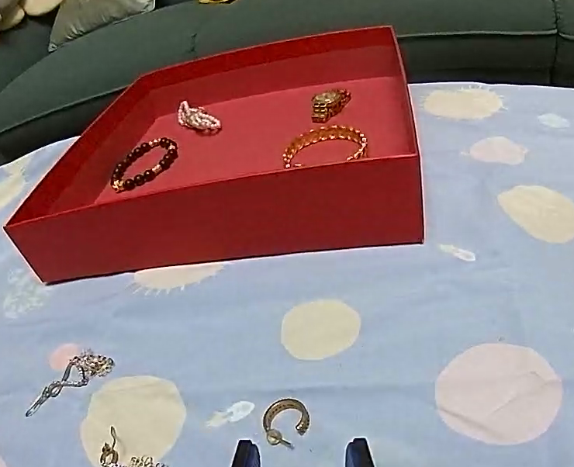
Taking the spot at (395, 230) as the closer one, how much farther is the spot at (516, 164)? roughly 38 millimeters
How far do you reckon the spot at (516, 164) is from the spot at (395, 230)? roughly 102 millimeters
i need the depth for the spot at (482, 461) roughly 136 millimeters
